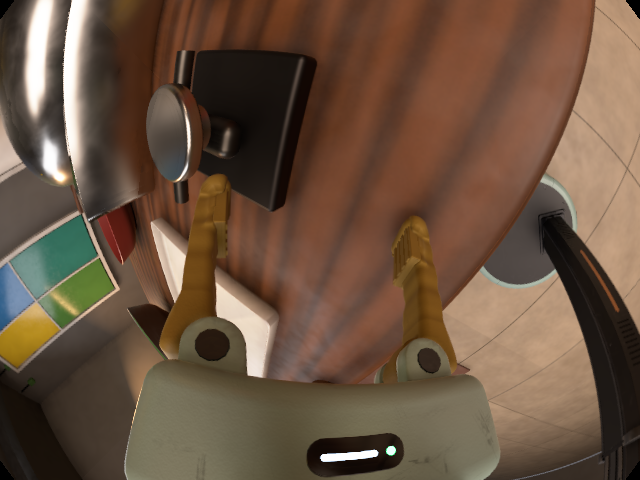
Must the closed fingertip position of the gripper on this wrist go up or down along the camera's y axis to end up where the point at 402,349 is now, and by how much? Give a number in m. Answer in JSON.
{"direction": "down", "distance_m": 0.052}

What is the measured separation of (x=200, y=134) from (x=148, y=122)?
0.197 feet

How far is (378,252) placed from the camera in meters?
0.17

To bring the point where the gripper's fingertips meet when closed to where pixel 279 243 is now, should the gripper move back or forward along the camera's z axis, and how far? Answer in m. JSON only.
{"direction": "forward", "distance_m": 0.085}

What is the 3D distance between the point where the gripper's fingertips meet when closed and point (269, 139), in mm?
64

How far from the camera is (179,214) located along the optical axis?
0.30m

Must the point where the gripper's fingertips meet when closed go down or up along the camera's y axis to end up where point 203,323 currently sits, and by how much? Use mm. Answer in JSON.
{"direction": "down", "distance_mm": 38}

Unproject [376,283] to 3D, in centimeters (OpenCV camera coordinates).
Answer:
(4.6, 3.5, 18.5)

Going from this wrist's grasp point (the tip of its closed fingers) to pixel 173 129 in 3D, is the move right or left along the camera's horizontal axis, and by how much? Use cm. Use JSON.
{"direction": "left", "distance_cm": 8.5}

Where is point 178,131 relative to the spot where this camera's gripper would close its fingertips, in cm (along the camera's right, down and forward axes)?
(-7.9, -4.6, -2.9)

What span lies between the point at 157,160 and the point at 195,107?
0.189ft

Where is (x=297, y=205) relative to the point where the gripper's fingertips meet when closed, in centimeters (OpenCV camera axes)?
(-1.7, -1.3, 5.3)

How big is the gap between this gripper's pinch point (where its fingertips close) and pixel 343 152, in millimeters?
48

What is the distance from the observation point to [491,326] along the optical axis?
36.70 inches

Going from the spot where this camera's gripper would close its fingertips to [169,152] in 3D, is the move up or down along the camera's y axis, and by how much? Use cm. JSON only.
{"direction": "up", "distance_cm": 4.0}

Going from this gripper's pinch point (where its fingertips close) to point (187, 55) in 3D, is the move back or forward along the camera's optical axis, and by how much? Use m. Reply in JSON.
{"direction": "back", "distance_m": 0.044}

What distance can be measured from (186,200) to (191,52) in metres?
0.11

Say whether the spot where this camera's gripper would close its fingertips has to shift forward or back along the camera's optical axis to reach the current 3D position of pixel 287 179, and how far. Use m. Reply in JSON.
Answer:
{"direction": "forward", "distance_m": 0.037}

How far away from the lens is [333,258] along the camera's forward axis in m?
0.20

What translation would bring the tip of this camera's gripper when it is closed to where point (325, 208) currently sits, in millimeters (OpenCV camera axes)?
(5, -9, 41)
